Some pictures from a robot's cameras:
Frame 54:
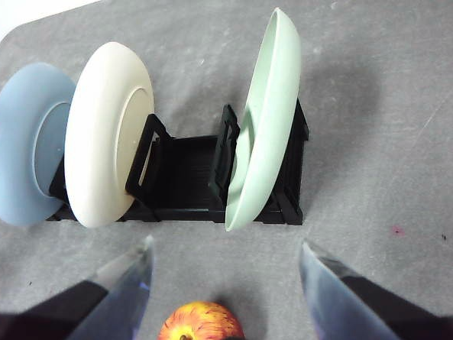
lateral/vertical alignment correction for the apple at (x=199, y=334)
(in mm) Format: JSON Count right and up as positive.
{"right_mm": -23, "up_mm": -143}
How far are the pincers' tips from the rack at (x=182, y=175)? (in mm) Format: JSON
{"answer_mm": 321}
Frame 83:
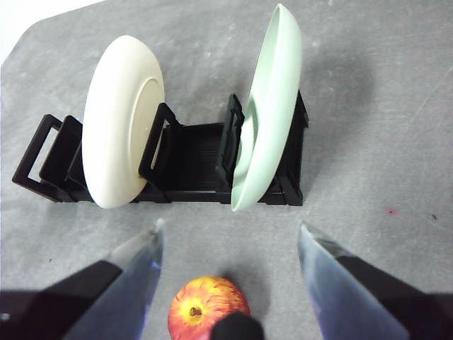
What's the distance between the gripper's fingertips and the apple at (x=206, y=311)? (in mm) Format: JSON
{"answer_mm": 176}
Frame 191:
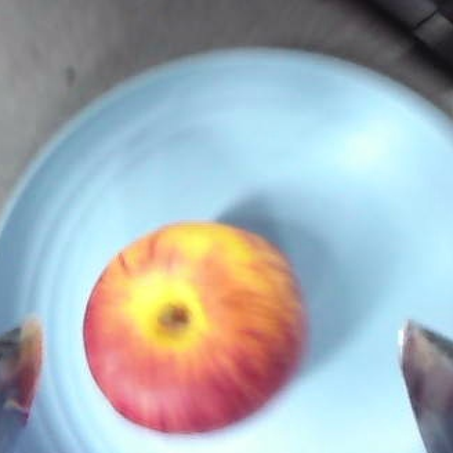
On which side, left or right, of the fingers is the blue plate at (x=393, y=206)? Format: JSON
{"answer": "right"}
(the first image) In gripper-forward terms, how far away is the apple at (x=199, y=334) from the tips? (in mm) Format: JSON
{"answer_mm": 100}
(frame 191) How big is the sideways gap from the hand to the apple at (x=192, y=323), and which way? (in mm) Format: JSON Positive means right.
{"right_mm": -9}
